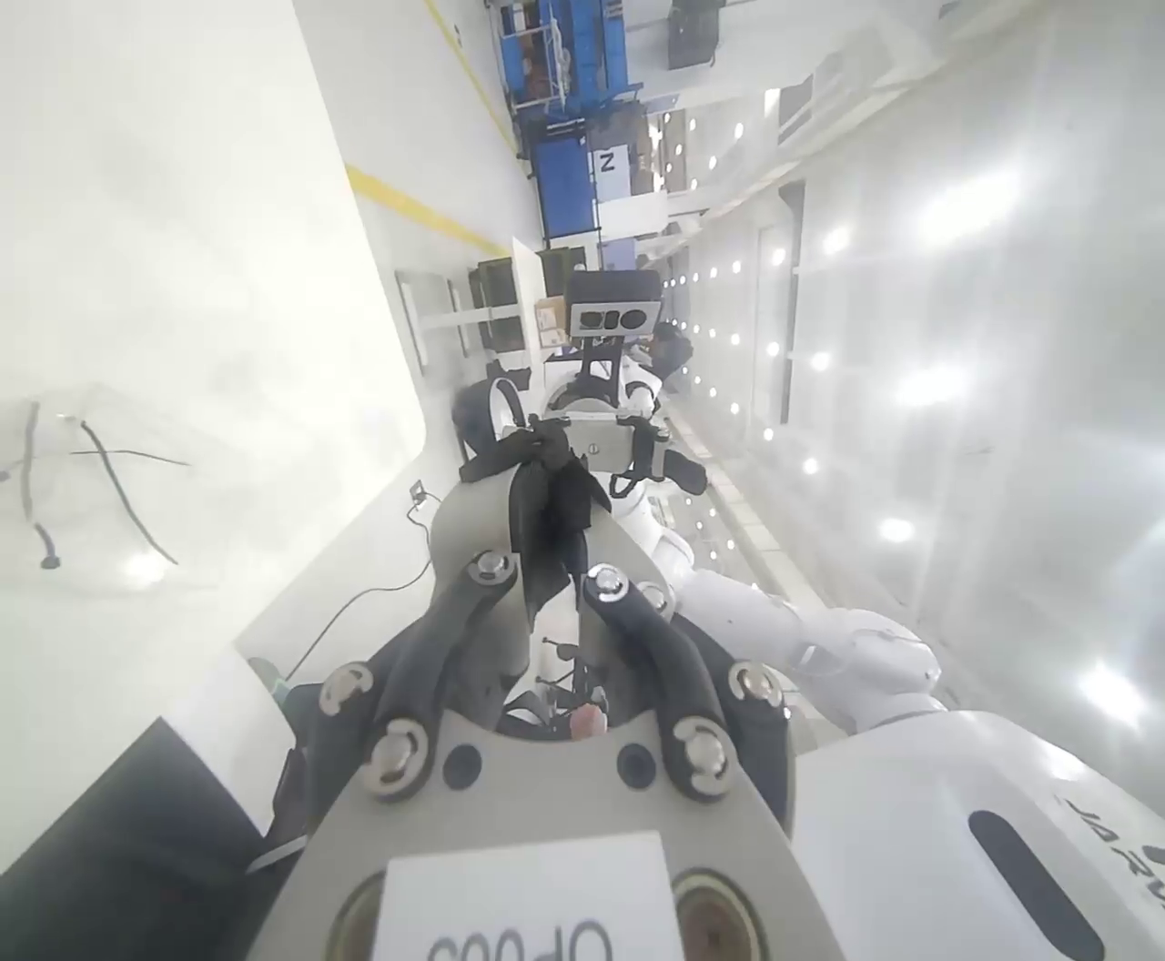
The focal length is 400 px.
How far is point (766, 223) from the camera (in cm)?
569.1
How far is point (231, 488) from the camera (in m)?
0.311
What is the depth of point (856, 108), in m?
4.089
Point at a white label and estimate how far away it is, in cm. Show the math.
Position in the image: (596, 899)
Endpoints: (383, 896), (671, 896)
Size in pixels = 671 − 383 = 288 px
Actual size ≈ 3.4 cm
Depth = focal length × actual size / size in pixels = 400 × 3.4 / 288 = 4.7 cm
